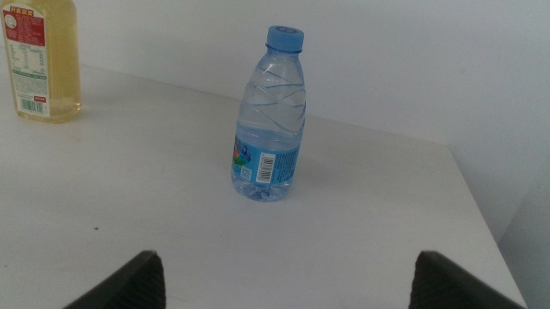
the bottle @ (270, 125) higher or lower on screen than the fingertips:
higher
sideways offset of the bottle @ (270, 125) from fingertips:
left 0.005 m
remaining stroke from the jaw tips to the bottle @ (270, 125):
0.271 m
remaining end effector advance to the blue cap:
0.267 m
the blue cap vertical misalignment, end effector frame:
up 0.055 m
